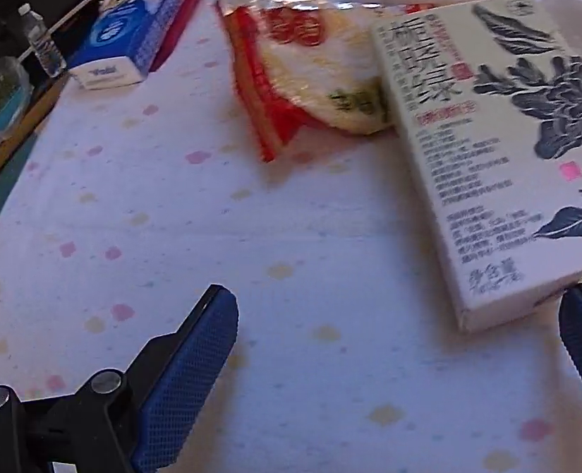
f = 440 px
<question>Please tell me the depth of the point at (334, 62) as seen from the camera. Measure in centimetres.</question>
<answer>17 cm.</answer>
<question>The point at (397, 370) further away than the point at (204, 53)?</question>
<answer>No.</answer>
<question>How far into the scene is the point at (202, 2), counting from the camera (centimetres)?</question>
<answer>27 cm.</answer>
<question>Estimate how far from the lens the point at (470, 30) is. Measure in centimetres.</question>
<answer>13 cm.</answer>
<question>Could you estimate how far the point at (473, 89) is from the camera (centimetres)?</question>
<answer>12 cm.</answer>
